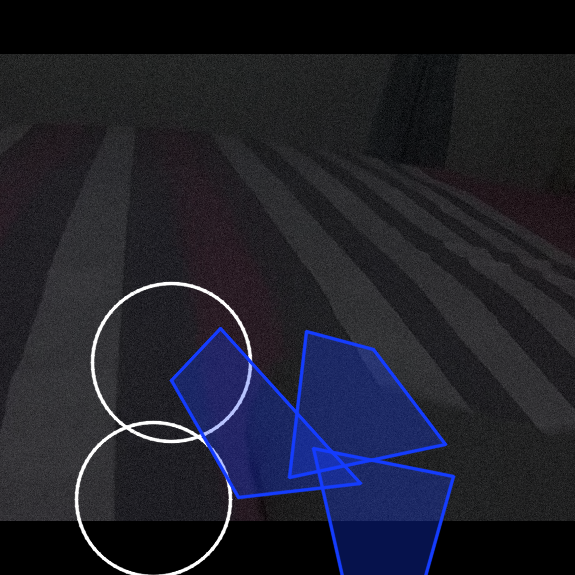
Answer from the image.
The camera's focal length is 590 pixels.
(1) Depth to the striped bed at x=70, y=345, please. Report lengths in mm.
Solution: 316mm.
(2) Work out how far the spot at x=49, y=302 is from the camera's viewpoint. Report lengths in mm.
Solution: 360mm.
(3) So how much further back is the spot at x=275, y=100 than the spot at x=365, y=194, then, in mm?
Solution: 1101mm.
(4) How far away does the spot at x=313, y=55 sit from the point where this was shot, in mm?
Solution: 1932mm.
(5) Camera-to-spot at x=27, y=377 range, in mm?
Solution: 276mm.
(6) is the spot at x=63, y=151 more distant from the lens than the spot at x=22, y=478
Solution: Yes.
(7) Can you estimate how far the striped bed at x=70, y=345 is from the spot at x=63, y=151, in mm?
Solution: 575mm.
